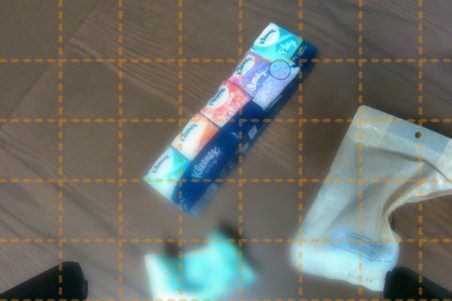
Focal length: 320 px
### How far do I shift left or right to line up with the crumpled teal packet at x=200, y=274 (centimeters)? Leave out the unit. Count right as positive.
-4.0

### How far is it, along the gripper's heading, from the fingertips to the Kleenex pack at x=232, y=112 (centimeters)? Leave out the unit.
30.5

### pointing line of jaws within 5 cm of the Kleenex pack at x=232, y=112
yes

